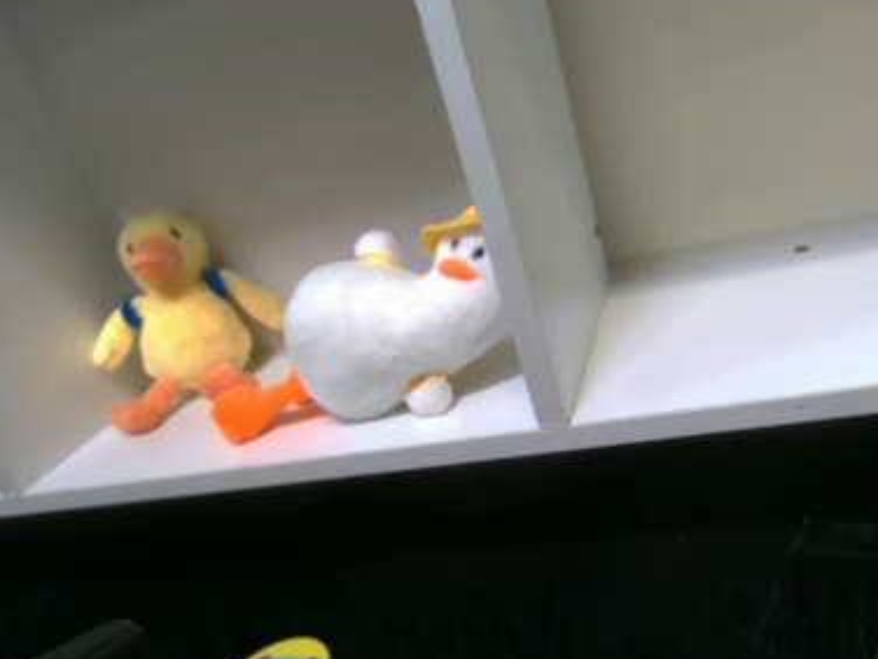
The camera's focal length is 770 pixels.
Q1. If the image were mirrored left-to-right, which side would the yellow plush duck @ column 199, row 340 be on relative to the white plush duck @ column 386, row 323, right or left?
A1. Right.

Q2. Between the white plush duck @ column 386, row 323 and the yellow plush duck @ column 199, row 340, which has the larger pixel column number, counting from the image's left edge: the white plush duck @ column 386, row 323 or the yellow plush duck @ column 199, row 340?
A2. The white plush duck.

